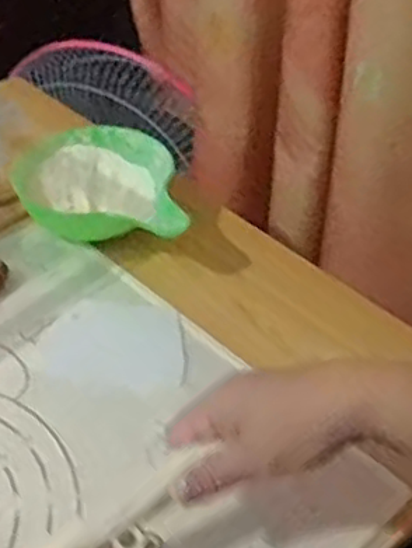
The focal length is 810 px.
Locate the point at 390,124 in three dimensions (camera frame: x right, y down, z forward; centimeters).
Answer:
(18.1, -15.0, 81.9)

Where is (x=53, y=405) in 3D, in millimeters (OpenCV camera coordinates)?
(-113, 97, 604)

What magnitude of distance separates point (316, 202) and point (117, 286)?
319mm

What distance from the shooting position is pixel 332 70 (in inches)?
32.09

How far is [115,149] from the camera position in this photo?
788 mm

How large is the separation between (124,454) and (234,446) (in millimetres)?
136

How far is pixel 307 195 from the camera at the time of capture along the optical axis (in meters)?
0.925

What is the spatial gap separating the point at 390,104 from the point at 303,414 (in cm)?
44.1

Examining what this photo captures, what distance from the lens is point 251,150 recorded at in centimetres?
92.2

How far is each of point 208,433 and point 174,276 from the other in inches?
10.09

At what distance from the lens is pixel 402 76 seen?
77.1 centimetres

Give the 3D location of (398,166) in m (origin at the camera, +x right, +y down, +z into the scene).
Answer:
(0.196, -0.113, 0.855)

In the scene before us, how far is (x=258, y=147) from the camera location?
3.005 feet

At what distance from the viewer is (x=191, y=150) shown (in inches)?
39.00

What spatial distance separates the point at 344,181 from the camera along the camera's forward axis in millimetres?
908

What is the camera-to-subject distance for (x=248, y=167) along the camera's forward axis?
0.934m

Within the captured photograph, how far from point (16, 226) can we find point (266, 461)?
0.367 meters
